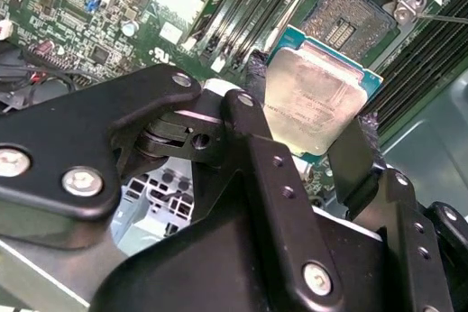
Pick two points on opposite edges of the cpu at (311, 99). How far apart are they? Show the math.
Actual span: about 4.0 cm
Edges: (267, 73), (349, 122)
Apparent span = sqrt((349 - 267)^2 + (122 - 73)^2) = 96 px
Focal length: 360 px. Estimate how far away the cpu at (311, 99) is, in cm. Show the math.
Depth = focal length * actual span / apparent span = 360 * 4.0 / 96 = 15.0 cm
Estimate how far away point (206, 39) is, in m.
0.24
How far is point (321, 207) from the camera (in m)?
0.33
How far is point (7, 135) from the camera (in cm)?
6.1
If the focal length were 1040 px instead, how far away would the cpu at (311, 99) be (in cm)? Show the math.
Depth = focal length * actual span / apparent span = 1040 * 4.0 / 96 = 43.3 cm
